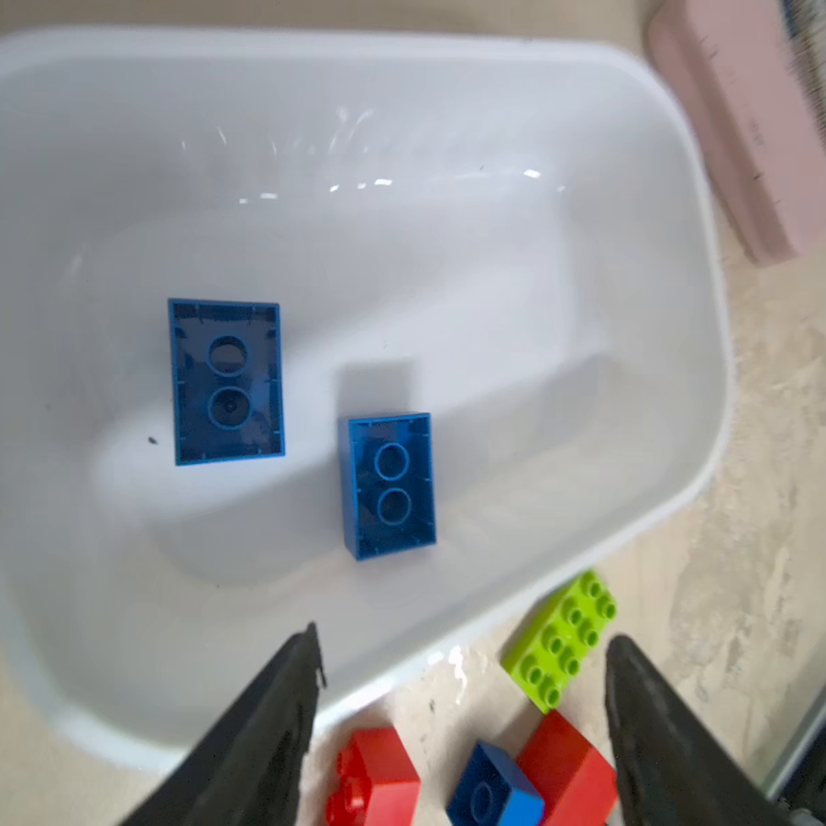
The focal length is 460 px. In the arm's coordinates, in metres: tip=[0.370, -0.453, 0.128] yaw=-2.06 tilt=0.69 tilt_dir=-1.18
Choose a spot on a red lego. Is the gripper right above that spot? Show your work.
Red lego: pixel (376, 798)
Spot straight below the gripper: (358, 553)
Error right in the picture ≈ 0.007 m
Error up in the picture ≈ -0.088 m
Picture right, in the arm's axes = (cos(yaw), sin(yaw)) = (cos(-2.06), sin(-2.06)) = (-0.470, -0.883)
Picture up, in the arm's axes = (-sin(yaw), cos(yaw)) = (0.883, -0.470)
Move = error right * picture right + error up * picture up = 0.007 * (-0.470, -0.883) + (-0.088) * (0.883, -0.470) = (-0.081, 0.035) m
New position = tip + move = (0.370, -0.453) + (-0.081, 0.035) = (0.289, -0.418) m
Length of the move = sqrt((-0.081)^2 + 0.035^2) = 0.088 m
Lined up (within 0.02 m)? 0.088 >= 0.02, so no
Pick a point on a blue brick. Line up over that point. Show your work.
Blue brick: pixel (224, 334)
Spot straight below the gripper: (358, 553)
Error right in the picture ≈ -0.047 m
Error up in the picture ≈ 0.075 m
Picture right, in the arm's axes = (cos(yaw), sin(yaw)) = (cos(-2.06), sin(-2.06)) = (-0.470, -0.883)
Picture up, in the arm's axes = (-sin(yaw), cos(yaw)) = (0.883, -0.470)
Move = error right * picture right + error up * picture up = -0.047 * (-0.470, -0.883) + 0.075 * (0.883, -0.470) = (0.088, 0.006) m
New position = tip + move = (0.370, -0.453) + (0.088, 0.006) = (0.458, -0.447) m
Length of the move = sqrt(0.088^2 + 0.006^2) = 0.088 m
Already lined up (within 0.02 m)? 0.088 >= 0.02, so no
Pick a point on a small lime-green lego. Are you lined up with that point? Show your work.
Small lime-green lego: pixel (559, 634)
Spot straight below the gripper: (358, 553)
Error right in the picture ≈ 0.102 m
Error up in the picture ≈ -0.052 m
Picture right, in the arm's axes = (cos(yaw), sin(yaw)) = (cos(-2.06), sin(-2.06)) = (-0.470, -0.883)
Picture up, in the arm's axes = (-sin(yaw), cos(yaw)) = (0.883, -0.470)
Move = error right * picture right + error up * picture up = 0.102 * (-0.470, -0.883) + (-0.052) * (0.883, -0.470) = (-0.094, -0.066) m
New position = tip + move = (0.370, -0.453) + (-0.094, -0.066) = (0.276, -0.519) m
Length of the move = sqrt((-0.094)^2 + (-0.066)^2) = 0.115 m
Lined up (within 0.02 m)? 0.115 >= 0.02, so no
